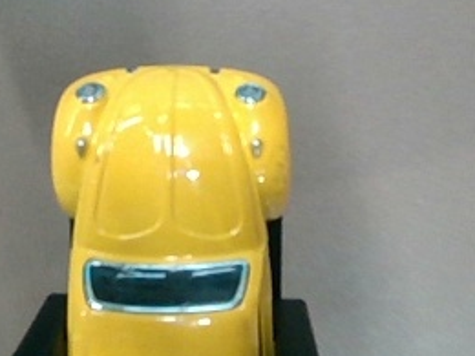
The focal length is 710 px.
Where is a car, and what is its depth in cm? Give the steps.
Pixel: (170, 156)
Edges: (68, 295), (274, 295)
Span in the image = 274 - 68 = 206 px
Actual span ≈ 3.8 cm
Distance = focal length * actual span / span in the image = 710 * 3.8 / 206 = 13.1 cm
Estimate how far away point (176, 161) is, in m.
0.131
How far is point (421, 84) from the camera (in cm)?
24.3
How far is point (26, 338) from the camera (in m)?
0.147
